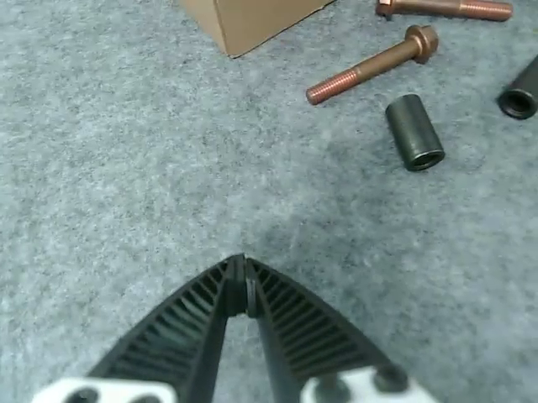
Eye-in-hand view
depth from camera for the bolt at (374, 64)
[1] 7.5 centimetres [2] 4.6 centimetres [3] 12.4 centimetres [4] 20.5 centimetres
4
Can u tell how long the sleeve at (414, 132) is
[1] 6.5 centimetres [2] 3.8 centimetres [3] 19.5 centimetres [4] 11.3 centimetres
2
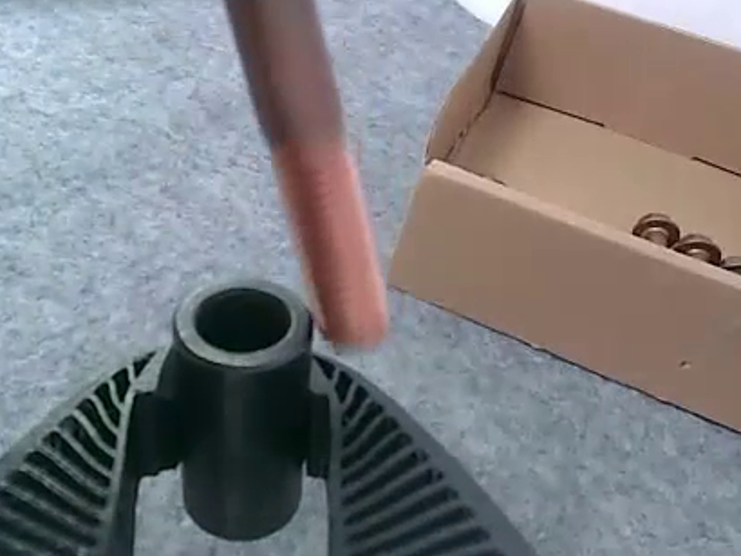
depth from camera for the black sleeve at (239, 408)
[1] 18.6 centimetres [2] 30.3 centimetres [3] 11.4 centimetres [4] 49.5 centimetres
3
Can u tell how long the black sleeve at (239, 408) is
[1] 2.8 centimetres [2] 6.6 centimetres [3] 1.8 centimetres [4] 4.2 centimetres
4
